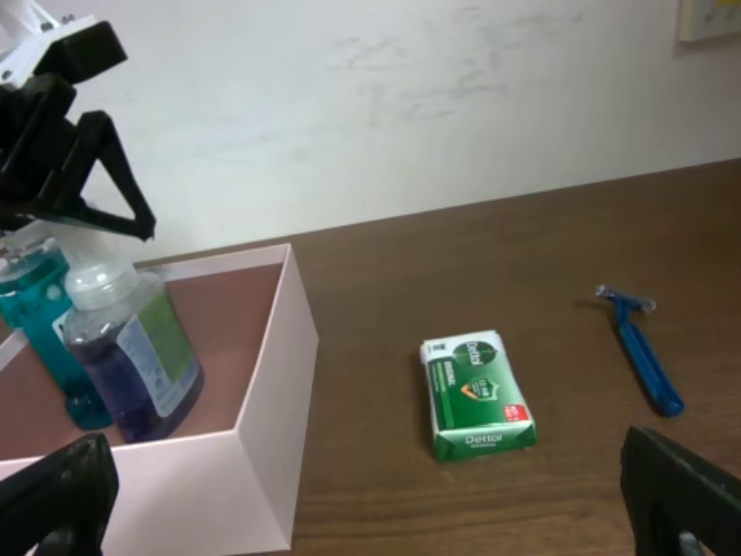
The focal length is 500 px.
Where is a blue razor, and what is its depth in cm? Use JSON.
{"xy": [670, 406], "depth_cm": 29.0}
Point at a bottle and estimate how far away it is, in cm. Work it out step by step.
Position in the image: (128, 345)
Edge pixels: (70, 350), (170, 305)
Size in the image = √((170 − 70)² + (350 − 305)²) = 110 px
Real size ≈ 7.0 cm
Depth = focal length × real size ÷ size in the image = 500 × 7.0 ÷ 110 = 31.8 cm
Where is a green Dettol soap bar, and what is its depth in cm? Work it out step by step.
Position in the image: (480, 414)
Edge pixels: (430, 402), (517, 388)
Size in the image = √((517 − 430)² + (402 − 388)²) = 88 px
Real size ≈ 5.3 cm
Depth = focal length × real size ÷ size in the image = 500 × 5.3 ÷ 88 = 30.1 cm
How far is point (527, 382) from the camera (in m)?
0.339
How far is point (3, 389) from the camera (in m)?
0.325
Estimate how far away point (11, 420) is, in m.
0.327
